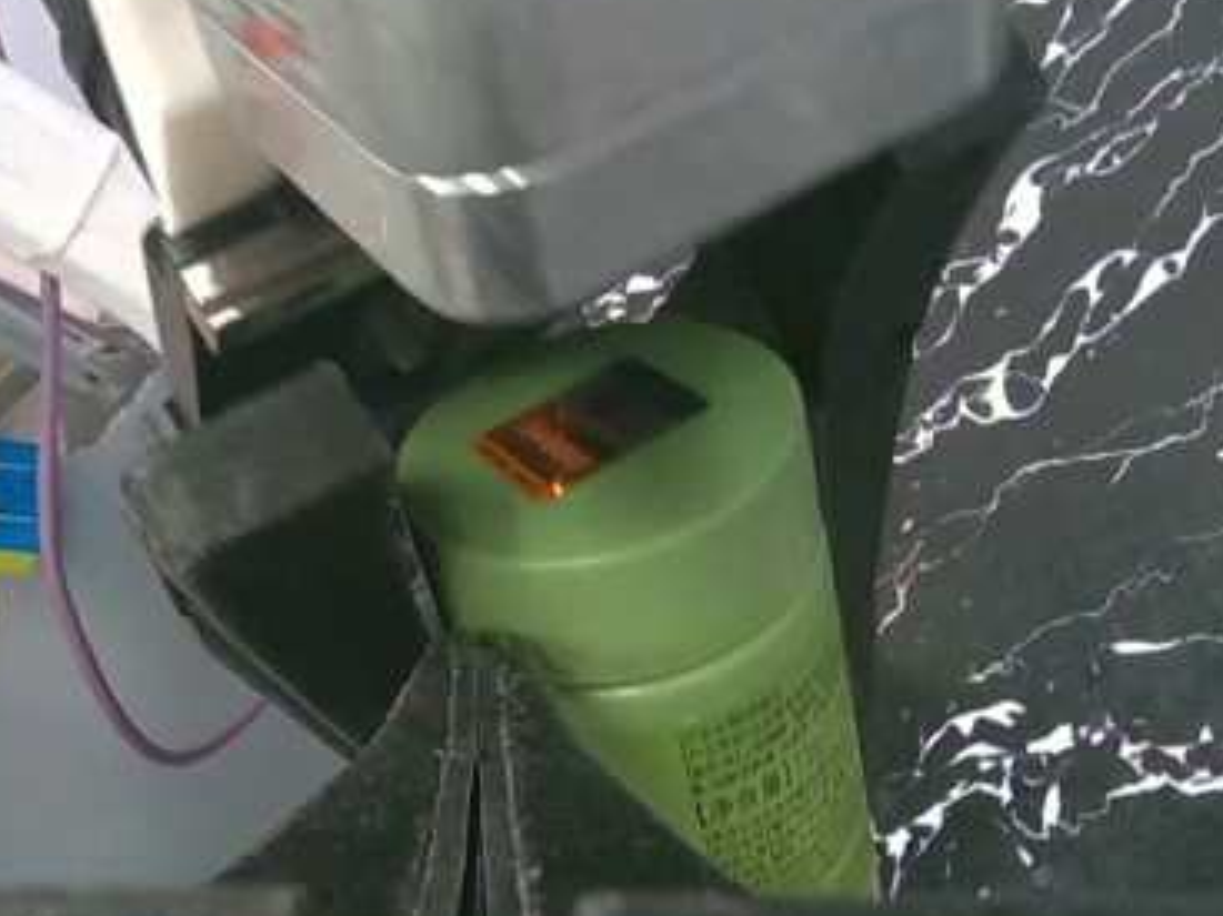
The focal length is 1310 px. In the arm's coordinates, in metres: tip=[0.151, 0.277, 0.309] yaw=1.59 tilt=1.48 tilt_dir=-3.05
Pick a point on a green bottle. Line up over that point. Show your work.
Green bottle: pixel (608, 491)
Going straight down, the gripper lands at: (481, 669)
Gap right in the image: about 0.021 m
Gap up in the image: about 0.014 m
Image right, in the arm's axes = (cos(yaw), sin(yaw)) = (cos(1.59), sin(1.59)) = (-0.019, 1.000)
Image up, in the arm's axes = (-sin(yaw), cos(yaw)) = (-1.000, -0.019)
Move = gap right * image right + gap up * image up = 0.021 * (-0.019, 1.000) + 0.014 * (-1.000, -0.019) = (-0.014, 0.021) m
Target = tip + move = (0.151, 0.277) + (-0.014, 0.021) = (0.137, 0.298) m
Length of the move = sqrt((-0.014)^2 + 0.021^2) = 0.025 m
Lined up already (within 0.02 m)? 0.025 >= 0.02, so no
